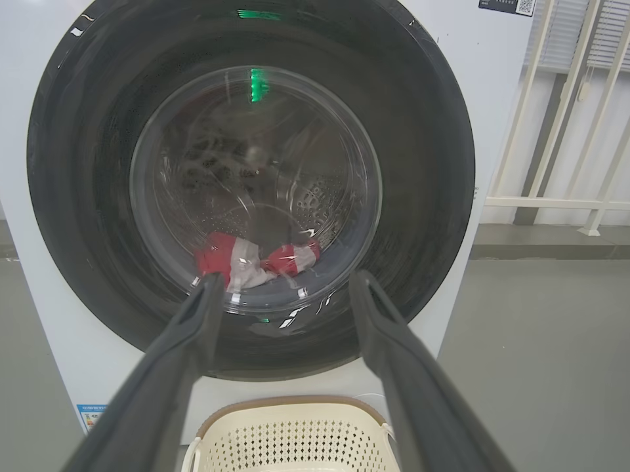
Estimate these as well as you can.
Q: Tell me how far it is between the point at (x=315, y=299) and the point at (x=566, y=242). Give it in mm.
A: 1564 mm
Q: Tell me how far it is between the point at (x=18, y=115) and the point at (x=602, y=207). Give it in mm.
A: 2040 mm
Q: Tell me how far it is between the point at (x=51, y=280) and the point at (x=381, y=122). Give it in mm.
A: 450 mm
